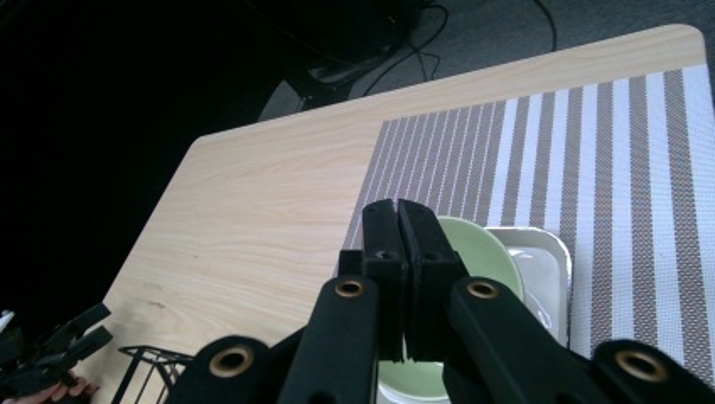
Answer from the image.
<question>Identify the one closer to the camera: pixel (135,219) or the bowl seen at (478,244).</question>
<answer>The bowl seen at (478,244).</answer>
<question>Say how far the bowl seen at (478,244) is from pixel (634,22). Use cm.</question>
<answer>About 139.1cm.</answer>
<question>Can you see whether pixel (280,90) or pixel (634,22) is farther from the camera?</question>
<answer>Pixel (280,90).</answer>
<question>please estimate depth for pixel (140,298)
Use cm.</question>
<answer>About 57.7cm.</answer>
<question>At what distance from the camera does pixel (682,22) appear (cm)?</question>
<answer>About 109.9cm.</answer>
